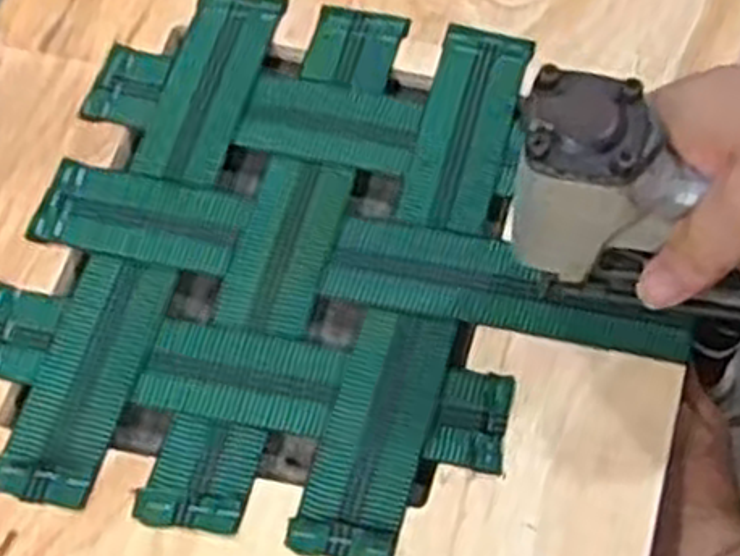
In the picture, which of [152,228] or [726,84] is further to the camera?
[152,228]

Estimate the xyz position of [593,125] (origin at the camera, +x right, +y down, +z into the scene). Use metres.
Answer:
(0.082, -0.056, 0.419)

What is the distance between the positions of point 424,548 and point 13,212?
0.895 ft

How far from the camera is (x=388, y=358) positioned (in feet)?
1.784

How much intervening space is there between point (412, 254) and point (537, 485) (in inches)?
5.23

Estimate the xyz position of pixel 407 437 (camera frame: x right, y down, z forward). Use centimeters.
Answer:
(1.8, 7.2, 52.3)

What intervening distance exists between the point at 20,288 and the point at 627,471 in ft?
1.001

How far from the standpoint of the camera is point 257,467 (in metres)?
0.533

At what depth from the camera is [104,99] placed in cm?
63.1

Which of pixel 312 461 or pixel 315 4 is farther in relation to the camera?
pixel 315 4

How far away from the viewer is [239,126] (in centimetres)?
61.6

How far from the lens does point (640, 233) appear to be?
462 mm

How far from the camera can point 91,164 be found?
0.614m

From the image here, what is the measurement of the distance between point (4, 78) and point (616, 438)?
1.225 ft

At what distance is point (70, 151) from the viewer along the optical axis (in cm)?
61.9

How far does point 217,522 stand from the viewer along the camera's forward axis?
20.21 inches

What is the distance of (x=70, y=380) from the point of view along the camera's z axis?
1.838 feet

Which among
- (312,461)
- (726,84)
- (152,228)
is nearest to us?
(726,84)

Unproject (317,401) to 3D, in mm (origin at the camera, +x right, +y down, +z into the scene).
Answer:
(-23, 57, 536)

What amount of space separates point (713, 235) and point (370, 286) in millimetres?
190

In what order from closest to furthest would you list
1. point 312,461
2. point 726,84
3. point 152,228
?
1. point 726,84
2. point 312,461
3. point 152,228

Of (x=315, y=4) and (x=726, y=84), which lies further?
(x=315, y=4)

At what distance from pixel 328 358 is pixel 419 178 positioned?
107mm
